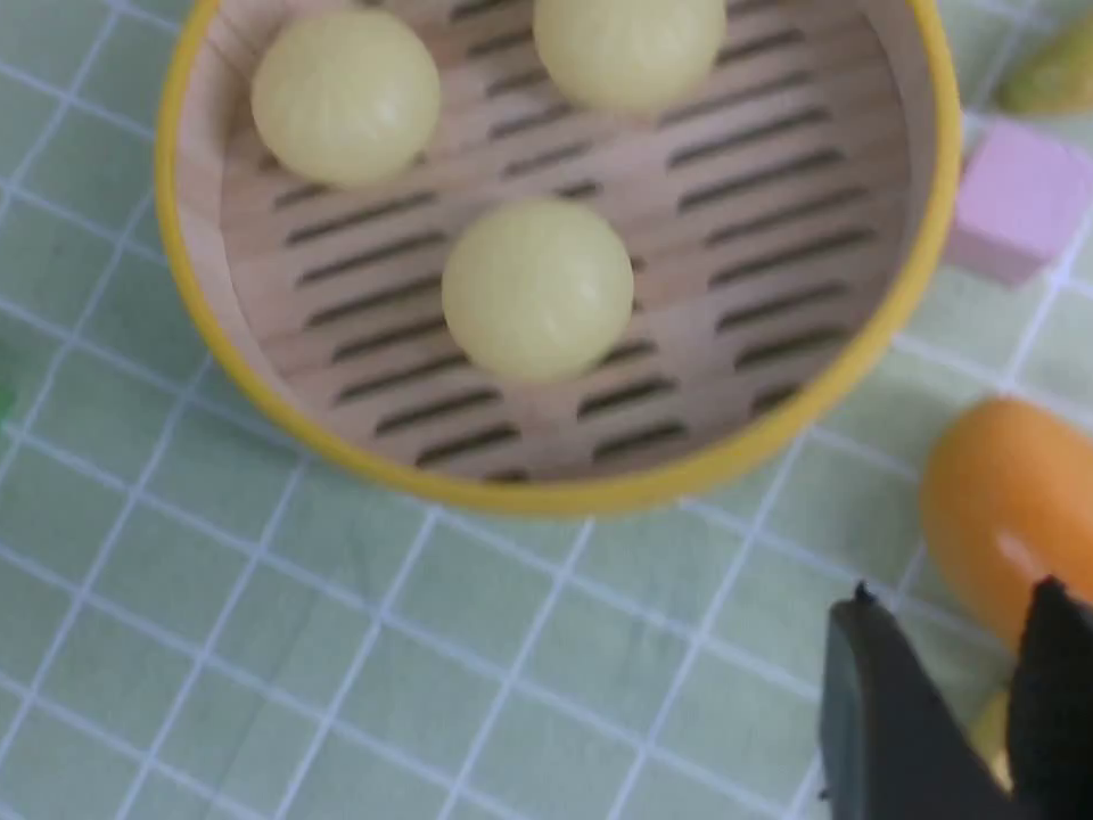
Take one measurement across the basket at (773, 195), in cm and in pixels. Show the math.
True size ≈ 21.3 cm
Edge pixels: (171, 257), (937, 257)
Size in pixels = 937 - 171 = 766 px
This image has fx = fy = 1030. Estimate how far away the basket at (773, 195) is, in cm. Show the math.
Distance = focal length · true size / size in pixels = 1030 · 21.3 / 766 = 28.6 cm
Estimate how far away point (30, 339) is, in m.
0.383
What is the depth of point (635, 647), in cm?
33.1
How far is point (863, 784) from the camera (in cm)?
8.4
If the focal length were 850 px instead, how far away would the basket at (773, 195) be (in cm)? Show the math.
Distance = focal length · true size / size in pixels = 850 · 21.3 / 766 = 23.6 cm
